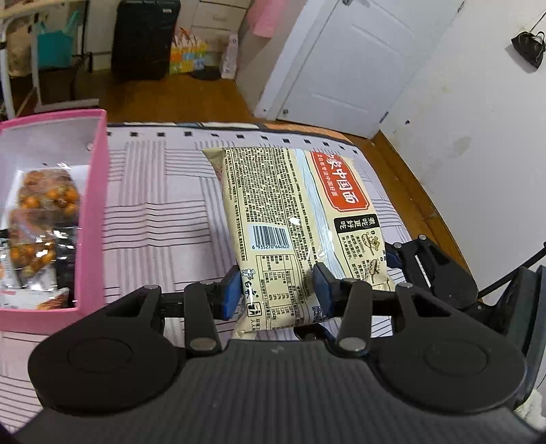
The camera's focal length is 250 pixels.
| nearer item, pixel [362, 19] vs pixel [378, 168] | pixel [362, 19] |
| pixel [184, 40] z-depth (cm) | 129.1 |
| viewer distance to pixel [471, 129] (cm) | 114.5 |
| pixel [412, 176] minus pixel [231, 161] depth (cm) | 141.0 |
